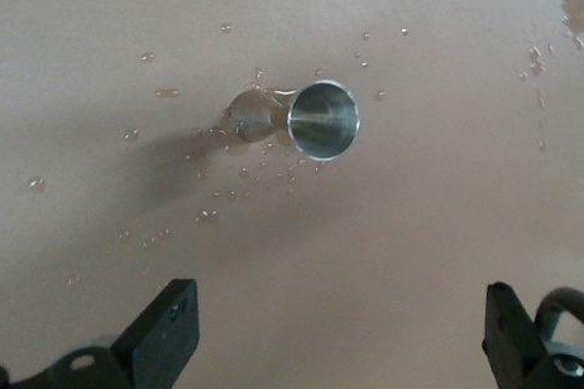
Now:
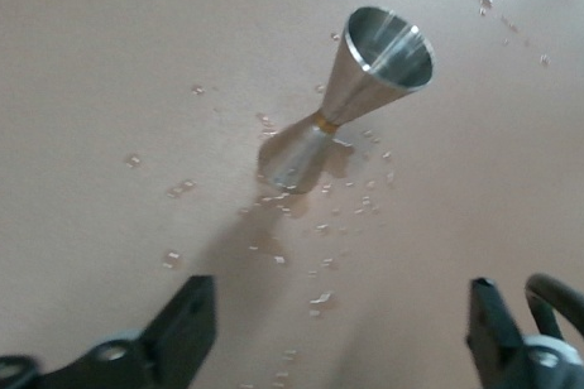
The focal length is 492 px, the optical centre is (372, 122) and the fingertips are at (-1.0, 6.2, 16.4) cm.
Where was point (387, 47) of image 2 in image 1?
[332, 114]
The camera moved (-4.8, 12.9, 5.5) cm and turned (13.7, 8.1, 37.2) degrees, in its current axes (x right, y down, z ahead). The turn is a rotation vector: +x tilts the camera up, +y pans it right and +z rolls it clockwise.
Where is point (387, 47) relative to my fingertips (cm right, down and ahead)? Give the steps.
Same point in image 1: (332, 114)
Lens distortion: small
Corrected for the turn = (332, 114) rotated by (-13.7, -8.1, -37.2) degrees = (305, 277)
Parallax in y = 277 − 47 = 230 px
Pixels from centre = 277 − 122 = 155 px
Depth = (focal length × move down − pixels from centre × move ahead) / parallax = (492 × 12.9 − 155 × 5.5) / 230 = (6346.8 − 852.5) / 230 = 5494.3 / 230 = 23.9 cm
Right of the camera = (x − centre x) × depth / focal length = (387 − 372) × 23.9 / 492 = 0.7 cm
Down from the camera = (y − centre y) × depth / focal length = (47 − 122) × 23.9 / 492 = -3.6 cm
Offset = (right, down, depth) − fingertips = (0.7, -3.6, 23.9) − (-1.0, 6.2, 16.4) = (1.7, -9.8, 7.5) cm
Would the fingertips close on that exact spot? no
